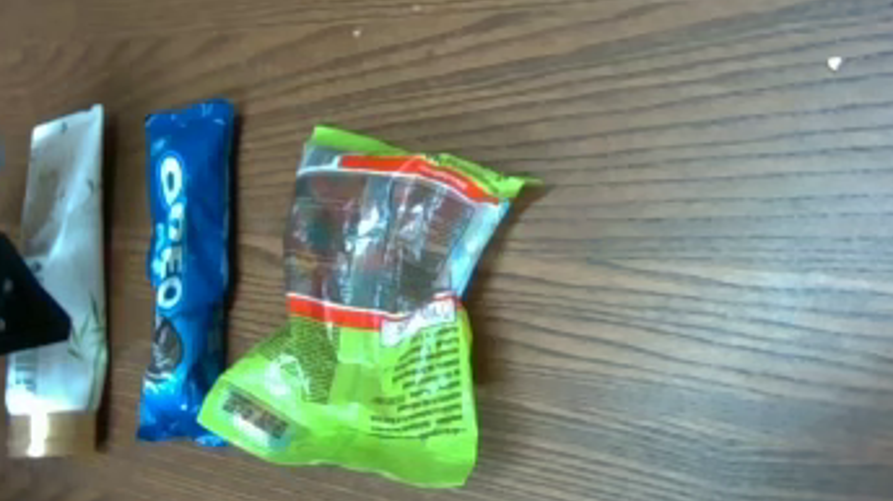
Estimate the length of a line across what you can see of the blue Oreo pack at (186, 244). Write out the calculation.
True span ≈ 18.3 cm
Opposite edges: (181, 434), (190, 107)
Apparent span = √((190 − 181)² + (434 − 107)²) = 327 px
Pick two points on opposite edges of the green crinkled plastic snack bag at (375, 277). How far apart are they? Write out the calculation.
True span ≈ 14.7 cm
Opposite edges: (332, 462), (404, 154)
Apparent span = √((404 − 332)² + (462 − 154)²) = 316 px
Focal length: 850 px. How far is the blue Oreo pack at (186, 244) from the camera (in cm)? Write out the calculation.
Distance = focal length × true span / apparent span = 850 × 18.3 / 327 = 47.6 cm
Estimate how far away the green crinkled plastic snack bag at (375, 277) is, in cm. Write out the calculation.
Distance = focal length × true span / apparent span = 850 × 14.7 / 316 = 39.5 cm
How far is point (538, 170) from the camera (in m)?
0.41
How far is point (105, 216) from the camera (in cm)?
53.5
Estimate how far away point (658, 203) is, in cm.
38.0
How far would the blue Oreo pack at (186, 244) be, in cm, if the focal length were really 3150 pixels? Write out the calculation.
Distance = focal length × true span / apparent span = 3150 × 18.3 / 327 = 176.3 cm
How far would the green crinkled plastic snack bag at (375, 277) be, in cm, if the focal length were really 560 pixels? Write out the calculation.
Distance = focal length × true span / apparent span = 560 × 14.7 / 316 = 26.1 cm
